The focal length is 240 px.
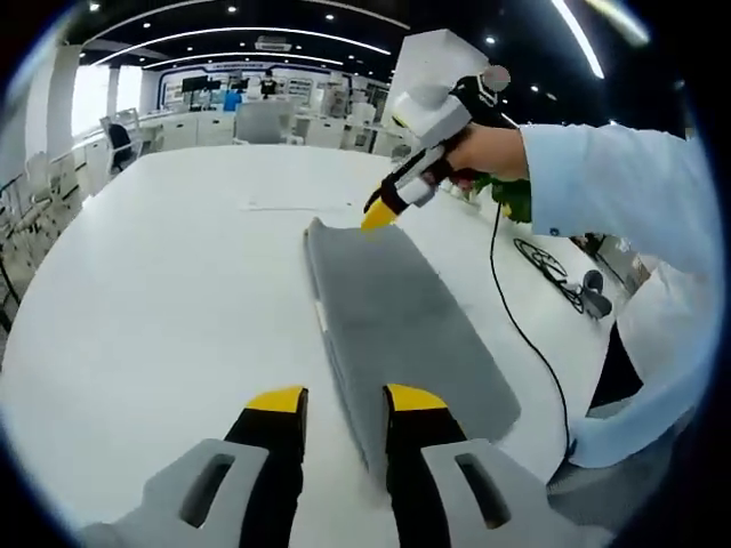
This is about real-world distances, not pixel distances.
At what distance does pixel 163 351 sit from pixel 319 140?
2709mm

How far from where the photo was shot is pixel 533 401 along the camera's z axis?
0.724ft

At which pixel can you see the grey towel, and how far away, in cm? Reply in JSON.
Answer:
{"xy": [400, 331], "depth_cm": 25.6}

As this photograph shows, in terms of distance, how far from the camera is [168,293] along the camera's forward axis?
0.218 meters

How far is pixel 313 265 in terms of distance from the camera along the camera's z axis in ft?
1.018

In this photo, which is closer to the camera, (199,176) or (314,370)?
(314,370)

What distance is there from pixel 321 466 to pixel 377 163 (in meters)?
0.953

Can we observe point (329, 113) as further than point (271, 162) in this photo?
Yes

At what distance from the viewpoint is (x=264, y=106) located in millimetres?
1690

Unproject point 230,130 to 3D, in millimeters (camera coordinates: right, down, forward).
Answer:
(-1272, -1476, 1837)

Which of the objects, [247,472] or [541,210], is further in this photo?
[541,210]

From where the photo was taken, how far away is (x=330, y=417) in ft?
0.583

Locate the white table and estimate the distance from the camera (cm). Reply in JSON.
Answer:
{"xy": [171, 274], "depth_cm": 24.0}

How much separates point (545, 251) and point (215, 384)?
0.947 m

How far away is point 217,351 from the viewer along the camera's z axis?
193 mm

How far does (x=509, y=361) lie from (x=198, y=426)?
1.176ft

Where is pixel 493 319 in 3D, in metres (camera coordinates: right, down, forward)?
(0.209, 0.062, 0.326)

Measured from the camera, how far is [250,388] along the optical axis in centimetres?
17.7

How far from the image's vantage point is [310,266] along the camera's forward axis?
316 mm
